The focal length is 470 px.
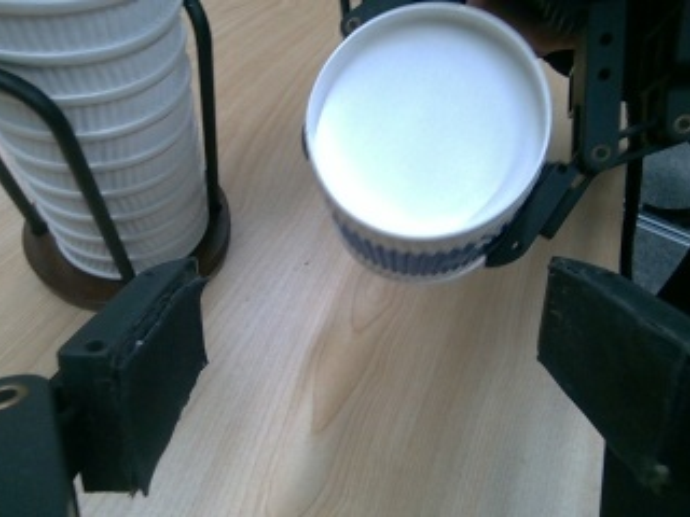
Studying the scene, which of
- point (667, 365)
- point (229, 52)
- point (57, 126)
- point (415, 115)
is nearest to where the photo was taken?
point (667, 365)

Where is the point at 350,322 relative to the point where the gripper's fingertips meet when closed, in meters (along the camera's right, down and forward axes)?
(-0.001, 0.026, 0.135)

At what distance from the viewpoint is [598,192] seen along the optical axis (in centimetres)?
34.2

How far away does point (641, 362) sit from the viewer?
0.072m

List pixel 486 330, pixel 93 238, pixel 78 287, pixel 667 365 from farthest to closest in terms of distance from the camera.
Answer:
pixel 486 330, pixel 78 287, pixel 93 238, pixel 667 365

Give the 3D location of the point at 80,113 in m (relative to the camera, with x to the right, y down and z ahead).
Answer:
(-0.088, -0.049, 0.151)

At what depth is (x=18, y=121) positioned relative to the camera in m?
0.153

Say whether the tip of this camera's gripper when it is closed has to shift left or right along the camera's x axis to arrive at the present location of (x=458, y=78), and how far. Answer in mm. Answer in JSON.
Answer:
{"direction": "right", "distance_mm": 24}

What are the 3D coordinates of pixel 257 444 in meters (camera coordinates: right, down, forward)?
(-0.039, 0.083, 0.205)

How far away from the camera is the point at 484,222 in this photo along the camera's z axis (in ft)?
0.362

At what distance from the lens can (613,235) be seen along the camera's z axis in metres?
0.318

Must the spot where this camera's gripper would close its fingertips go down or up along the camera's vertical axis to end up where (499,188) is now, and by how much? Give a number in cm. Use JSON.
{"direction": "up", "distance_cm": 2.4}

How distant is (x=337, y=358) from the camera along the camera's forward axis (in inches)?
9.27

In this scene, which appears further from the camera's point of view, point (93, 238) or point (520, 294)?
point (520, 294)

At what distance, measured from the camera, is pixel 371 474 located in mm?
206

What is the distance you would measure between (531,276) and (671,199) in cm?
125.0

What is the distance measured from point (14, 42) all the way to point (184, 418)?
0.157m

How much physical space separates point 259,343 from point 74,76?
14.2 cm

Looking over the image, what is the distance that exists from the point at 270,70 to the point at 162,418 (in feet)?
1.126

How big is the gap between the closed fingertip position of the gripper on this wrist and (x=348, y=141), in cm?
3.7

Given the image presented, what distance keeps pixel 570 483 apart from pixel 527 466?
2.0 cm

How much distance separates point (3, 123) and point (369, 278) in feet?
0.598

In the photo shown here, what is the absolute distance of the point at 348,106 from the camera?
0.388ft

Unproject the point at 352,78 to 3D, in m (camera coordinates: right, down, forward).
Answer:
(0.002, -0.045, 0.118)

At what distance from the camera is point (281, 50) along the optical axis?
38.6 centimetres

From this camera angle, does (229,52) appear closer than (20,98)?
No

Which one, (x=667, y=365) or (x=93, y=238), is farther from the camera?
(x=93, y=238)
